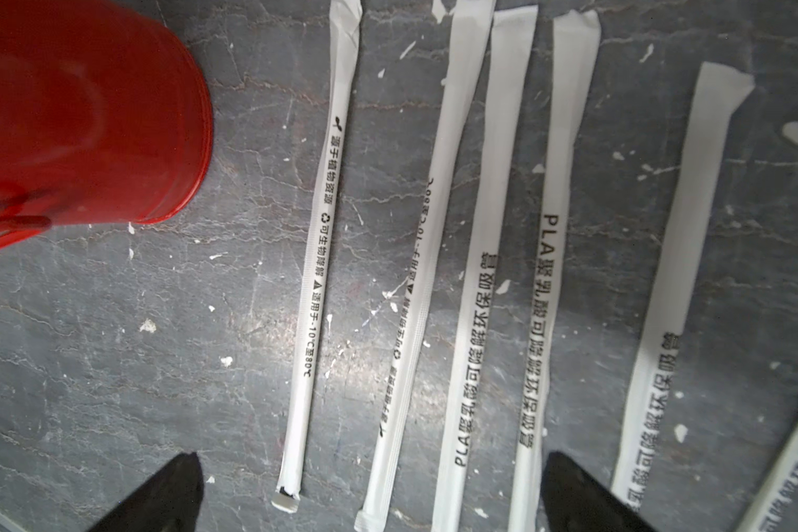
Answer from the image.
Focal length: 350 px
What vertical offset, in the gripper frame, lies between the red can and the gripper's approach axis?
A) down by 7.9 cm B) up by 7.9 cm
B
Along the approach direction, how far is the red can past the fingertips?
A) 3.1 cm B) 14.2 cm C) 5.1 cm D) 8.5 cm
C
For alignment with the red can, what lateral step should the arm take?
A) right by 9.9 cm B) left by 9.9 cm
B
